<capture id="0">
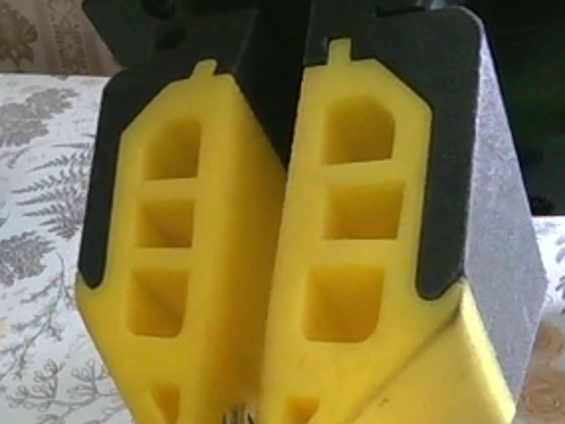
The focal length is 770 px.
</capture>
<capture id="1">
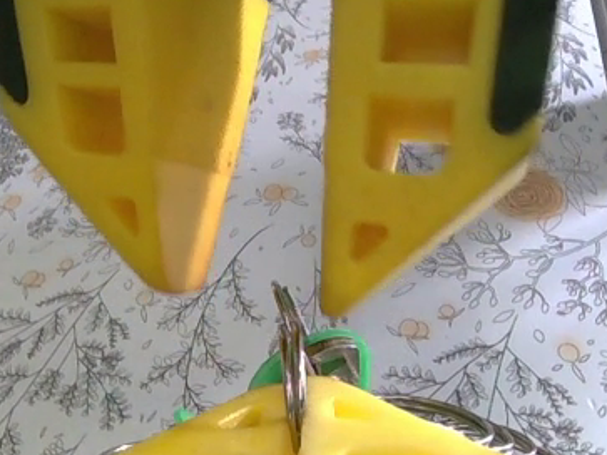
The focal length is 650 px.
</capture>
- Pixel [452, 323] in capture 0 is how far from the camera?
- 9.2 centimetres.
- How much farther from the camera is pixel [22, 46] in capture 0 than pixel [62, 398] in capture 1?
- 52.0 centimetres.
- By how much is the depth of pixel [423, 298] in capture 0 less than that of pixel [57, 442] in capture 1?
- 19.4 centimetres.
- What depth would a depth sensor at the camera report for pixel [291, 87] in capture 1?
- 44.1 centimetres.
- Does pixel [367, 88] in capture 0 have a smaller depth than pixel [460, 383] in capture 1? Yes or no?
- Yes.
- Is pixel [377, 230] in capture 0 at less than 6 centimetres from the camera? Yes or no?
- No.
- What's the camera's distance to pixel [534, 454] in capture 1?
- 25.5 centimetres.
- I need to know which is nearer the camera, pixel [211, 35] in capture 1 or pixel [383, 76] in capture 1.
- Pixel [383, 76] in capture 1.
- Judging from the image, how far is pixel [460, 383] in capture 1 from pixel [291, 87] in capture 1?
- 23.6 centimetres.
